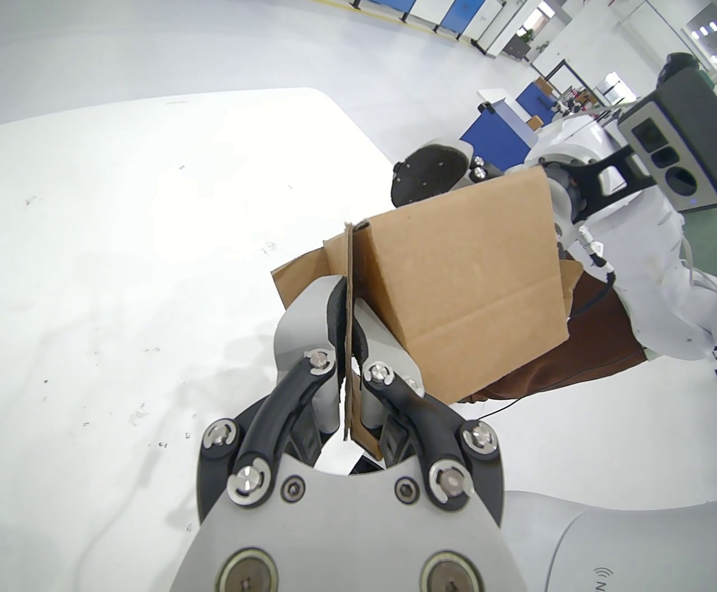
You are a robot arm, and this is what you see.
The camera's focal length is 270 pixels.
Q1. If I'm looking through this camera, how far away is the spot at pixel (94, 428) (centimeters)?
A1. 22.0 centimeters or so.

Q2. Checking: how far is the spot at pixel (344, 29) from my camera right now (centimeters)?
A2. 271.7 centimeters from the camera.

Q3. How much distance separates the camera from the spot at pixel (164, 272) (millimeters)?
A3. It's roughly 302 millimeters from the lens.

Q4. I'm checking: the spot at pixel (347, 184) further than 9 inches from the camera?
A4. Yes

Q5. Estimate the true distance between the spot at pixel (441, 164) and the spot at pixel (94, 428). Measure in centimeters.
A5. I get 34.8 centimeters.

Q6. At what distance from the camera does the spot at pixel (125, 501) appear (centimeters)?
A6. Looks like 20.9 centimeters.

